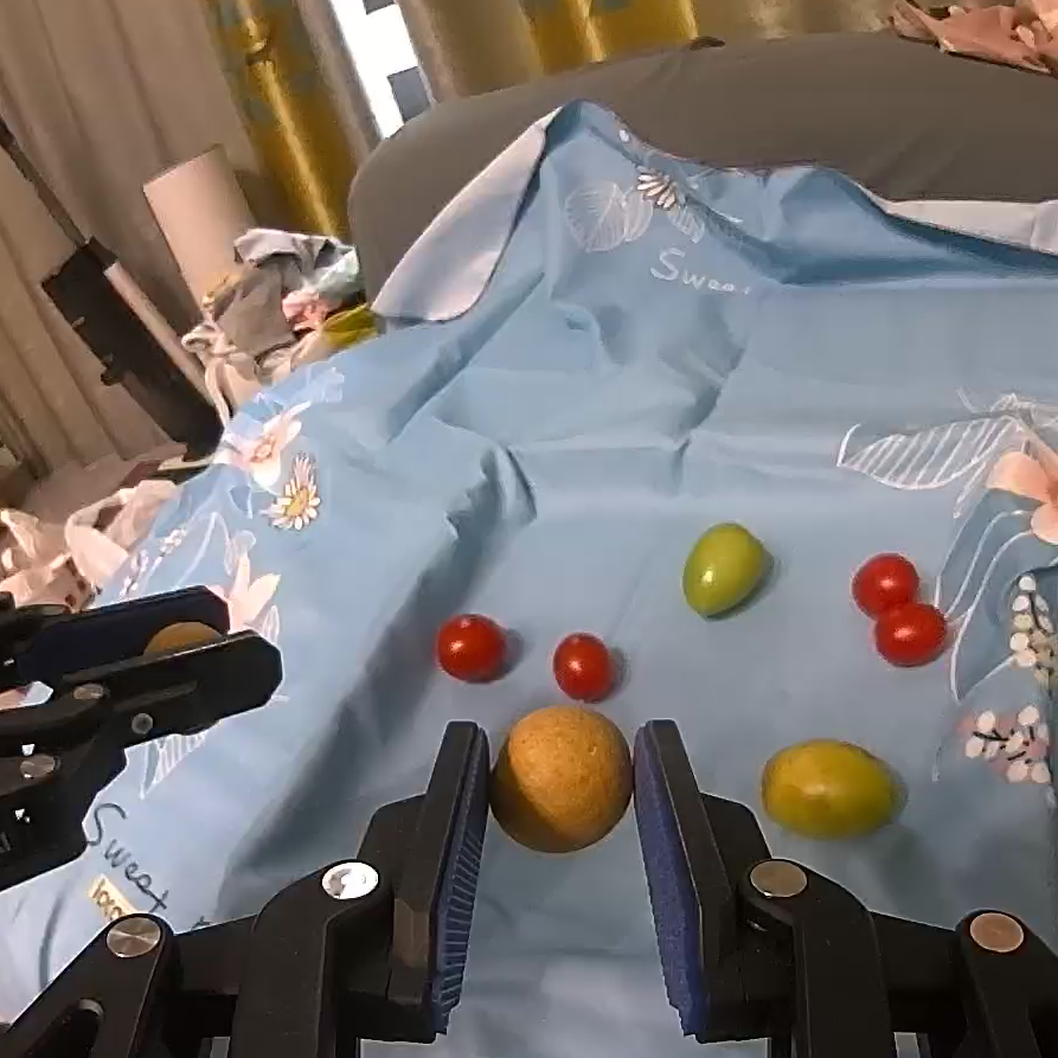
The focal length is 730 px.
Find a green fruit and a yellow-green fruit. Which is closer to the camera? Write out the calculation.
Green fruit: at (726, 562), depth ≈ 31.3 cm
Yellow-green fruit: at (818, 787), depth ≈ 21.9 cm
Depths: 21.9 < 31.3
Answer: yellow-green fruit
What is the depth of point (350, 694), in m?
0.31
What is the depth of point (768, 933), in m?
0.07
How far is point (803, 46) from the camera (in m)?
0.53
